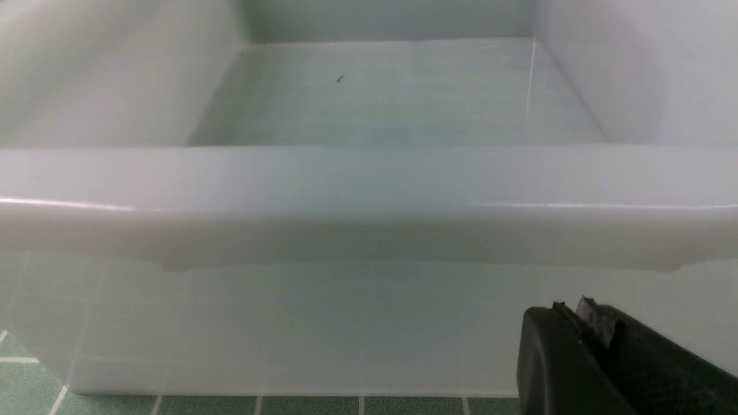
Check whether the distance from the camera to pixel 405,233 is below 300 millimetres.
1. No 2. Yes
2. Yes
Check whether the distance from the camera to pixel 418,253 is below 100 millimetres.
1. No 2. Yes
1. No
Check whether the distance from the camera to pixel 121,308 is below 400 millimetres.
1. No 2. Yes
2. Yes
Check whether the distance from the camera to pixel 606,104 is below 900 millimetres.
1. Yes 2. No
1. Yes
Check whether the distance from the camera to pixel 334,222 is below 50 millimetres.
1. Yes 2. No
2. No
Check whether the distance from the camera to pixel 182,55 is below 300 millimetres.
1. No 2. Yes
1. No
